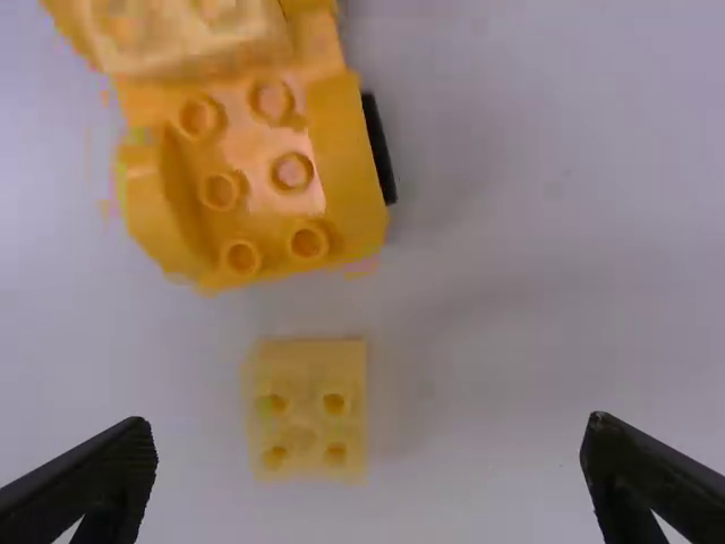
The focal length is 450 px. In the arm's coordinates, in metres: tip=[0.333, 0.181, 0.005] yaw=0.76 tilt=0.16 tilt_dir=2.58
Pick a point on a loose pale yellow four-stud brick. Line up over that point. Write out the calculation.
Loose pale yellow four-stud brick: pixel (307, 409)
Going straight down, the gripper lands at: (371, 374)
Error right in the image ~ -0.018 m
Error up in the image ~ -0.009 m
Image right, in the arm's axes = (cos(yaw), sin(yaw)) = (cos(0.76), sin(0.76)) = (0.725, 0.689)
Image up, in the arm's axes = (-sin(yaw), cos(yaw)) = (-0.689, 0.725)
Move = error right * image right + error up * image up = -0.018 * (0.725, 0.689) + (-0.009) * (-0.689, 0.725) = (-0.007, -0.019) m
Target = tip + move = (0.333, 0.181) + (-0.007, -0.019) = (0.326, 0.162) m
Length of the move = sqrt((-0.007)**2 + (-0.019)**2) = 0.02025 m
Lined up already (within 0.02 m)? 0.02025 >= 0.02, so no
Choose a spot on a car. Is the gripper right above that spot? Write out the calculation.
Car: pixel (255, 193)
Going straight down, the gripper lands at: (371, 374)
Error right in the image ~ -0.025 m
Error up in the image ~ 0.050 m
Image right, in the arm's axes = (cos(yaw), sin(yaw)) = (cos(0.76), sin(0.76)) = (0.725, 0.689)
Image up, in the arm's axes = (-sin(yaw), cos(yaw)) = (-0.689, 0.725)
Move = error right * image right + error up * image up = -0.025 * (0.725, 0.689) + 0.050 * (-0.689, 0.725) = (-0.053, 0.019) m
Target = tip + move = (0.333, 0.181) + (-0.053, 0.019) = (0.280, 0.200) m
Length of the move = sqrt((-0.053)**2 + 0.019**2) = 0.056 m
Lined up (within 0.02 m)? 0.056 >= 0.02, so no
